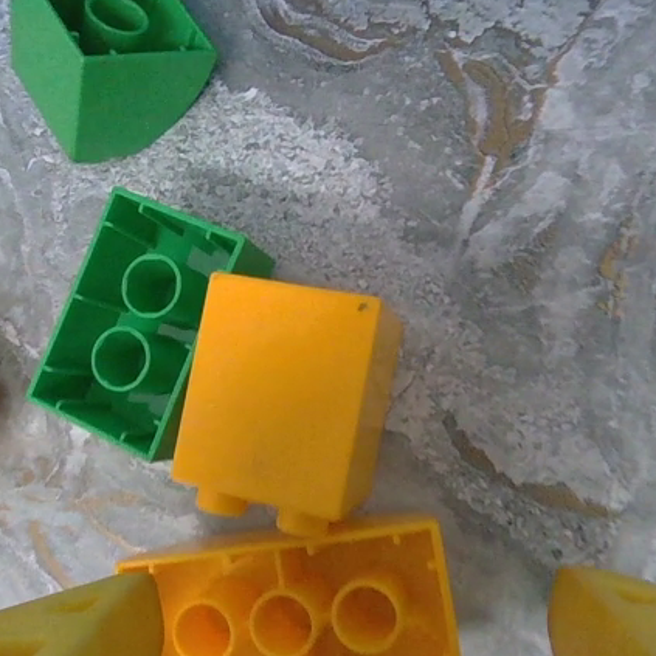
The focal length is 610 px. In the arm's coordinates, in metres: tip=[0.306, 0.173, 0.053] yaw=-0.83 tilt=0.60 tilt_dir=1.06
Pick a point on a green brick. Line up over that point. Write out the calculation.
Green brick: pixel (138, 340)
Going straight down, the gripper lands at: (377, 574)
Error right in the image ≈ -0.048 m
Error up in the image ≈ 0.047 m
Image right, in the arm's axes = (cos(yaw), sin(yaw)) = (cos(-0.83), sin(-0.83)) = (0.675, -0.738)
Image up, in the arm's axes = (-sin(yaw), cos(yaw)) = (0.738, 0.675)
Move = error right * image right + error up * image up = -0.048 * (0.675, -0.738) + 0.047 * (0.738, 0.675) = (0.002, 0.067) m
New position = tip + move = (0.306, 0.173) + (0.002, 0.067) = (0.308, 0.240) m
Distance to move = sqrt(0.002^2 + 0.067^2) = 0.067 m
Lined up before the move (within 0.02 m)? 0.067 >= 0.02, so no
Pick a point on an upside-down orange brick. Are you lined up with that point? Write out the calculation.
Upside-down orange brick: pixel (301, 619)
Going straight down, the gripper lands at: (377, 574)
Error right in the image ≈ -0.015 m
Error up in the image ≈ -0.009 m
Image right, in the arm's axes = (cos(yaw), sin(yaw)) = (cos(-0.83), sin(-0.83)) = (0.675, -0.738)
Image up, in the arm's axes = (-sin(yaw), cos(yaw)) = (0.738, 0.675)
Move = error right * image right + error up * image up = -0.015 * (0.675, -0.738) + (-0.009) * (0.738, 0.675) = (-0.017, 0.005) m
New position = tip + move = (0.306, 0.173) + (-0.017, 0.005) = (0.289, 0.178) m
Distance to move = sqrt((-0.017)^2 + 0.005^2) = 0.018 m
Lined up (within 0.02 m)? 0.018 < 0.02, so yes
